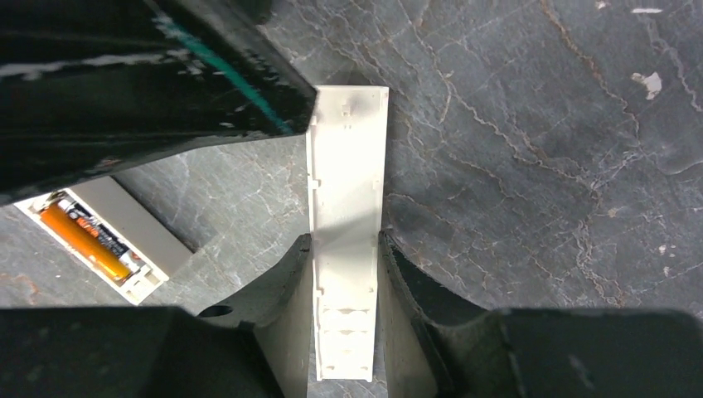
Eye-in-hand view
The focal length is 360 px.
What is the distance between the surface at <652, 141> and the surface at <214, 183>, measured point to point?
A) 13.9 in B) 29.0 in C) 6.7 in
C
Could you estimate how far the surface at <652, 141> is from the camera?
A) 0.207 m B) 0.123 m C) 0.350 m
B
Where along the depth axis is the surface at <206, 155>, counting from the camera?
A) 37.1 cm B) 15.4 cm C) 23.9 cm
B
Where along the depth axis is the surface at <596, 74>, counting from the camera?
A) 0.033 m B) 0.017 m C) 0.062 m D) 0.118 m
D
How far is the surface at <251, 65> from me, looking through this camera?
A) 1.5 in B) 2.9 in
B
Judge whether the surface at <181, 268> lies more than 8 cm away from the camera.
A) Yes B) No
A
